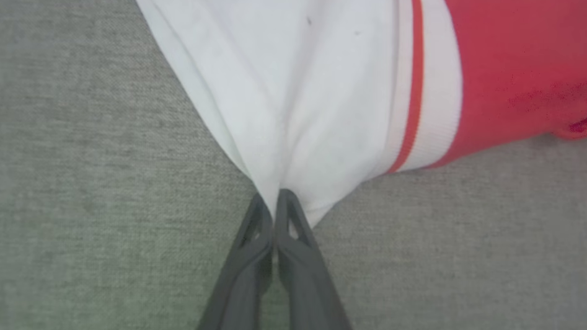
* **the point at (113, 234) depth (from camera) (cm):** 9.2
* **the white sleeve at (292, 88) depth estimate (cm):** 10.6
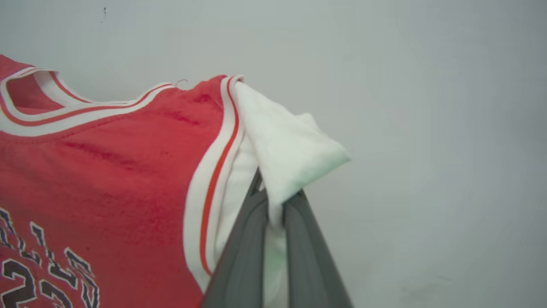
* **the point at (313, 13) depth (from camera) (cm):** 27.8
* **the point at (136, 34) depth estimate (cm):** 31.6
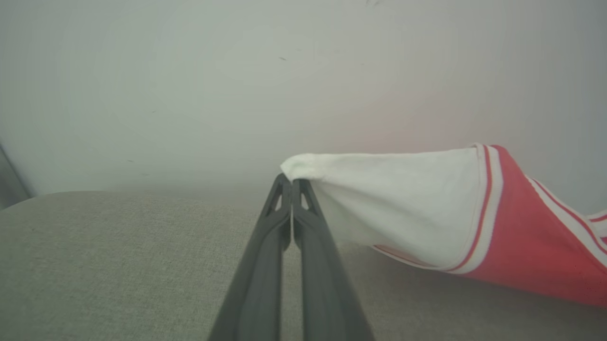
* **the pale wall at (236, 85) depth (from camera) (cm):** 36.4
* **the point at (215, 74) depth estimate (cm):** 35.6
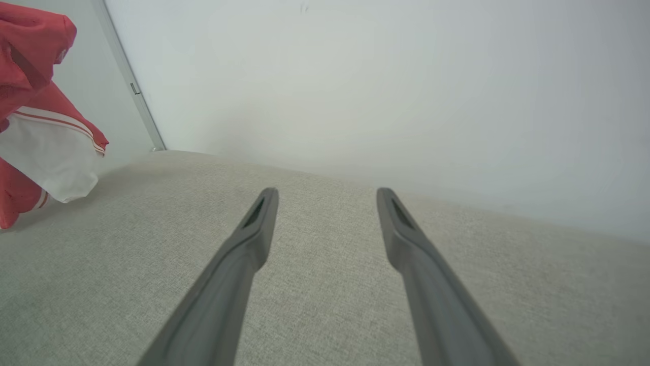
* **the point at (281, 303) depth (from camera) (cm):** 20.7
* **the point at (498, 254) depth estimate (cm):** 24.1
